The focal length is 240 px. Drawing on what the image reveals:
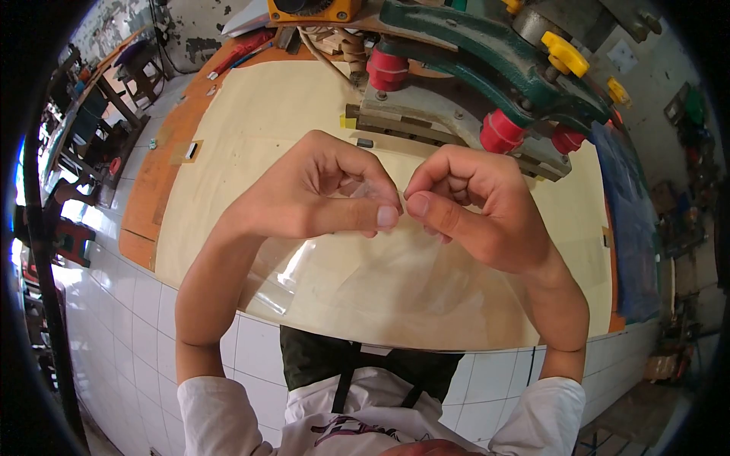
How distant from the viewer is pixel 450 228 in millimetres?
137

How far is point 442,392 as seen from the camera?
0.482m

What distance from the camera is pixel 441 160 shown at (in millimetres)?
139

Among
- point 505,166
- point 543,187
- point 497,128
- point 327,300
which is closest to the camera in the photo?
point 505,166

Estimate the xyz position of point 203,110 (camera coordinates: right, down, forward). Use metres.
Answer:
(-0.341, -0.247, 0.325)

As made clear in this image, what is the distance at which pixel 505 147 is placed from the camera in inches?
6.60

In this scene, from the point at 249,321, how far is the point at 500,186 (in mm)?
1263

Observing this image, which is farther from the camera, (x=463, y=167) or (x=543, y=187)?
(x=543, y=187)

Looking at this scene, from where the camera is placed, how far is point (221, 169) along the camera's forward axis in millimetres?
297

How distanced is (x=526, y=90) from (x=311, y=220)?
17.0 centimetres

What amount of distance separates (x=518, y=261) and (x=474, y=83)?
0.463 feet

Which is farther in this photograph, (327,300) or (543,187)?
(543,187)

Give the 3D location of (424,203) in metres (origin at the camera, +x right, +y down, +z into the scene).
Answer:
(0.031, -0.019, 0.145)

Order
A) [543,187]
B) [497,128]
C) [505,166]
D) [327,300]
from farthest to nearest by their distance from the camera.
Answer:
[543,187]
[327,300]
[497,128]
[505,166]

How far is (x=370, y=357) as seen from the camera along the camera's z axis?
535 millimetres

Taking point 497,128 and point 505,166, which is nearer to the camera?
point 505,166

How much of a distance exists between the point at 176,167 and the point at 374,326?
42.2 cm

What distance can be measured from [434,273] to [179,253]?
36.5cm

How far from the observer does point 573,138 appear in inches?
7.10

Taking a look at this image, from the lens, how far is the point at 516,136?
0.526 feet

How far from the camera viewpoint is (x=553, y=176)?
0.764 ft

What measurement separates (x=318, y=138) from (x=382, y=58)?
0.102 m

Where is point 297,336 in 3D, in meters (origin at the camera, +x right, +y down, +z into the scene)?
(-0.175, 0.231, 0.477)
